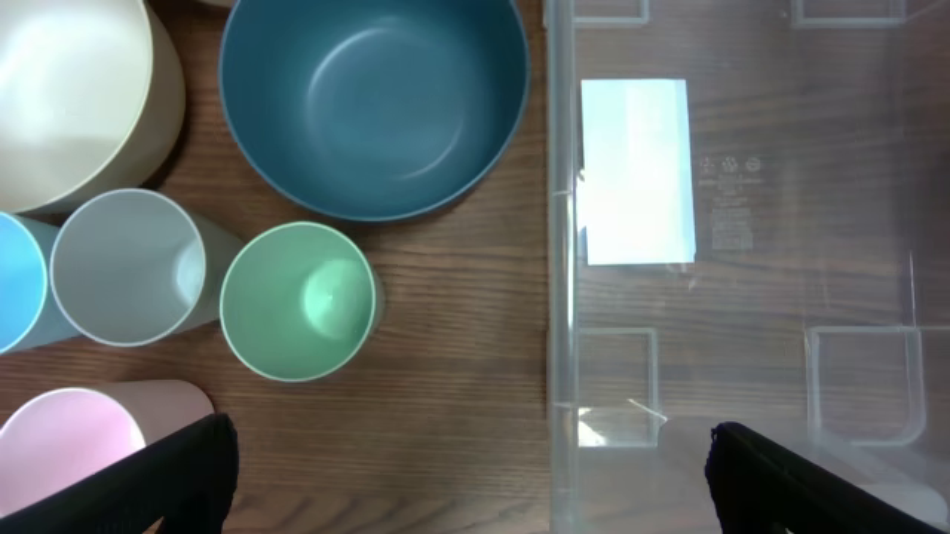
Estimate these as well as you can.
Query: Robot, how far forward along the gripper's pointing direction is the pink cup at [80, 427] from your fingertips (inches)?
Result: 5.1 inches
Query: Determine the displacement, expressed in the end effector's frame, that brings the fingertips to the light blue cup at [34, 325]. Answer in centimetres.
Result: 21.5 centimetres to the left, 5.5 centimetres down, 12.5 centimetres forward
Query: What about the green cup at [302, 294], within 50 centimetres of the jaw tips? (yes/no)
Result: Yes
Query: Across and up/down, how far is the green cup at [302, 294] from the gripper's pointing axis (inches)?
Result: 4.4 inches to the left, 3.1 inches down
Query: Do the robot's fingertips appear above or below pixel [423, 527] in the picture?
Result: Above
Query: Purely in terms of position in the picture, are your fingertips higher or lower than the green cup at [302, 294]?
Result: Lower
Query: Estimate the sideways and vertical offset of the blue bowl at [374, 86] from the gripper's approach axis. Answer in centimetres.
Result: 6.9 centimetres to the left, 4.0 centimetres up
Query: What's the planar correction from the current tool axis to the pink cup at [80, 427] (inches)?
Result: 8.8 inches to the left, 4.9 inches down
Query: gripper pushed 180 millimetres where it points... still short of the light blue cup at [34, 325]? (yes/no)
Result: No
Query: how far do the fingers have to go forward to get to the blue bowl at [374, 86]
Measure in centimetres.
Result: 27.2 centimetres
